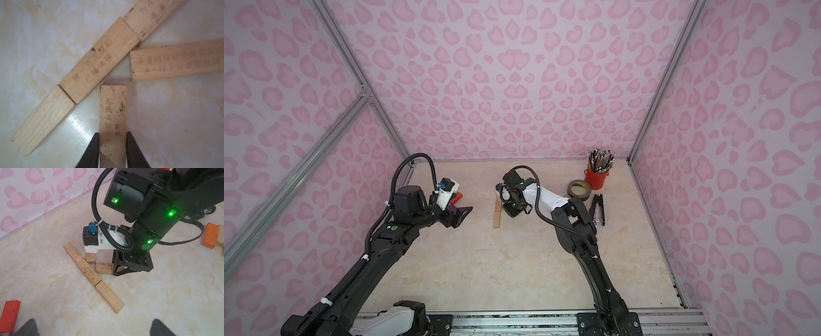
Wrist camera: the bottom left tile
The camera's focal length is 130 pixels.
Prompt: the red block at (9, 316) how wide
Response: 3.4 cm

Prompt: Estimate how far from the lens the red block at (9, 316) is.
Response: 29.7 cm

